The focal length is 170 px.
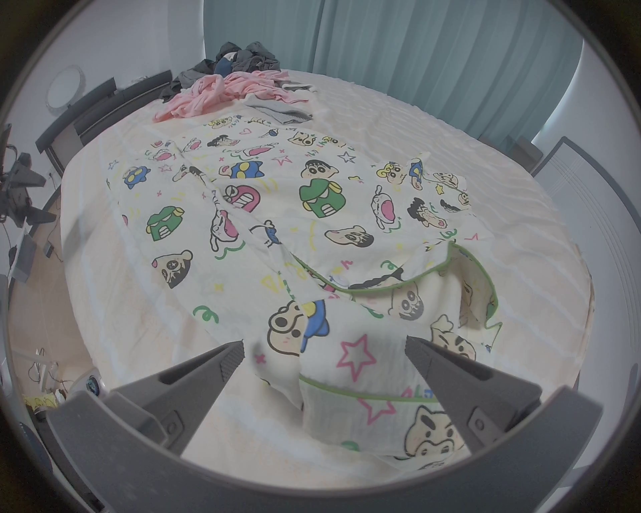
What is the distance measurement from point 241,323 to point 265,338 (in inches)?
0.83

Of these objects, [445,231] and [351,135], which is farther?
[351,135]

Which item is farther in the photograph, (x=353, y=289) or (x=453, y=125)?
(x=453, y=125)

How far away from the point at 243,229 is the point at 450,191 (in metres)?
0.34

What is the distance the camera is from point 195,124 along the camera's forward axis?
0.929 ft

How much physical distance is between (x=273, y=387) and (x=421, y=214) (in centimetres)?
25.7

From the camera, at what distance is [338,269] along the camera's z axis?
0.495 ft

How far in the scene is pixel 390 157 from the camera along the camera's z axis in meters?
0.29

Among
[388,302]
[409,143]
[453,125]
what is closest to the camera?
[388,302]

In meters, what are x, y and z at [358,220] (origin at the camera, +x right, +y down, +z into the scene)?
(0.044, -0.041, 0.195)

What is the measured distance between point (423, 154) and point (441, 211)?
0.12 meters

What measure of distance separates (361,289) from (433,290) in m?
0.09

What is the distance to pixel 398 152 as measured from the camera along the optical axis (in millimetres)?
309

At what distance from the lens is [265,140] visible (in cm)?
24.3

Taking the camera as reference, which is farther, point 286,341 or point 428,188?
point 428,188

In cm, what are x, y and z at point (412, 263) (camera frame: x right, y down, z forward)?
(7.8, 0.6, 13.5)

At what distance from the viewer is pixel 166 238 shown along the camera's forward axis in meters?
0.14

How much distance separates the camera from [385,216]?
20.4 centimetres

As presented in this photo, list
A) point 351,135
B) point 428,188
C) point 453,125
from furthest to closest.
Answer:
point 453,125, point 351,135, point 428,188

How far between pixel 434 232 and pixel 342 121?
1.080ft

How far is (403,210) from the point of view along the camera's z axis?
0.21m

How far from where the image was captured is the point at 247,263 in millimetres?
140

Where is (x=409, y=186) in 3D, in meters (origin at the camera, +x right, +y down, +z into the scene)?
(0.137, -0.107, 0.235)
